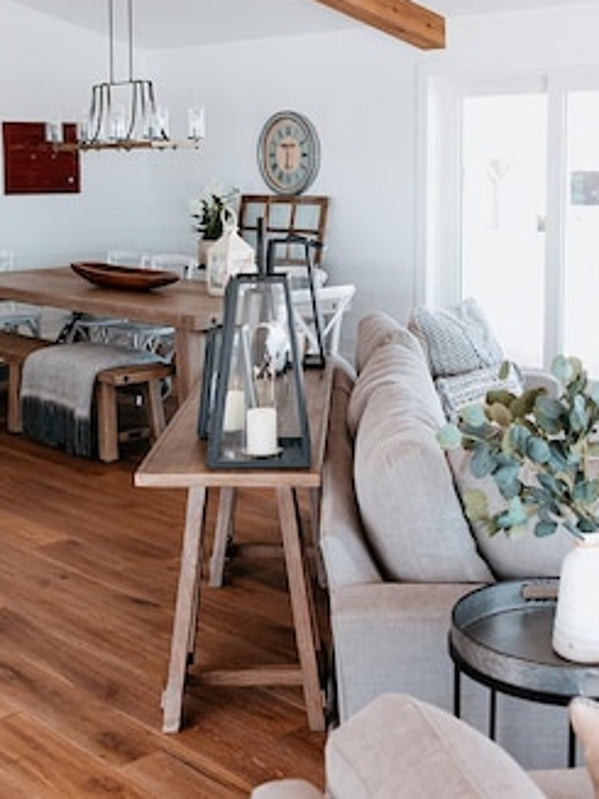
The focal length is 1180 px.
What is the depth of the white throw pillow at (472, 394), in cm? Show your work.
Edges: (440, 400), (520, 373)
True span ≈ 35.3 cm
Span in pixels = √((520 − 440)² + (400 − 373)²) = 84 px
Distance = focal length × true span ÷ span in pixels = 1180 × 35.3 ÷ 84 = 495.9 cm
